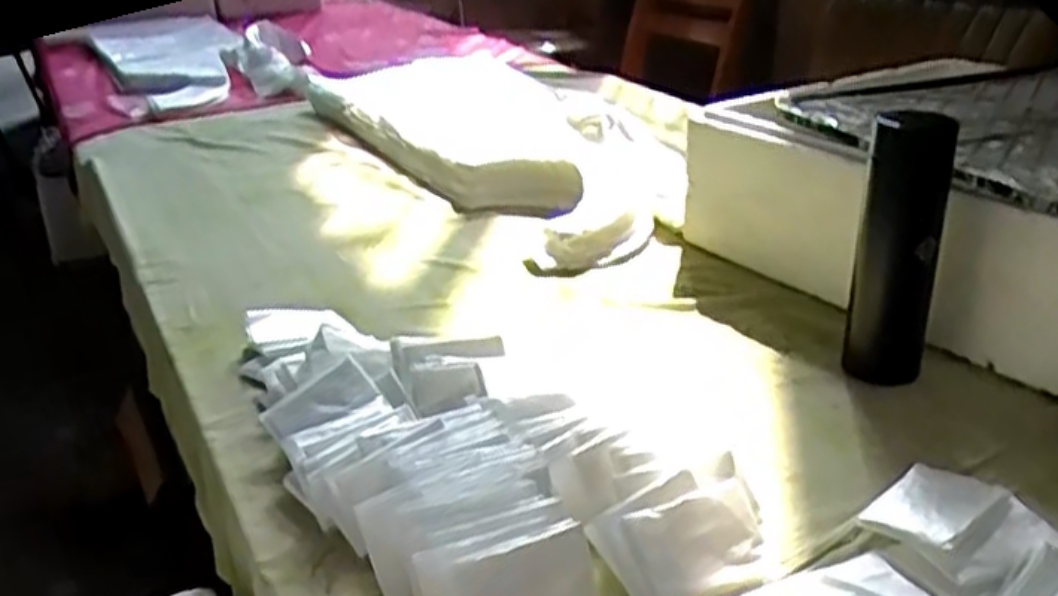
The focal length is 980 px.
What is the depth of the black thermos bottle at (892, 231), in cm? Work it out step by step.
Edge pixels: (921, 110), (880, 386)
Actual span ≈ 23.1 cm
Span in the image = √((921 − 880)² + (386 − 110)²) = 279 px
Depth = focal length × actual span / span in the image = 980 × 23.1 / 279 = 81.1 cm
